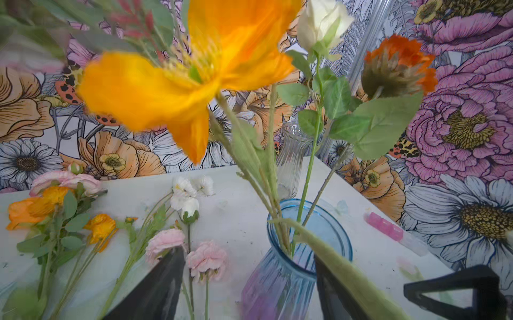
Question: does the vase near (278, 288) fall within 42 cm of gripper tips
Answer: yes

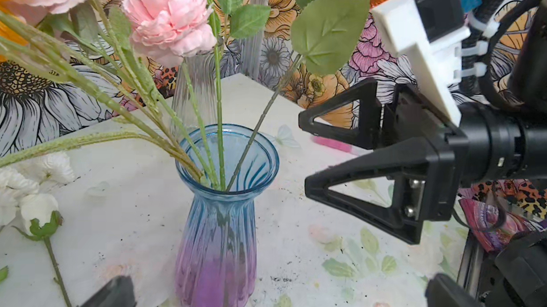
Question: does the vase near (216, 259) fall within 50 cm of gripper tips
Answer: yes

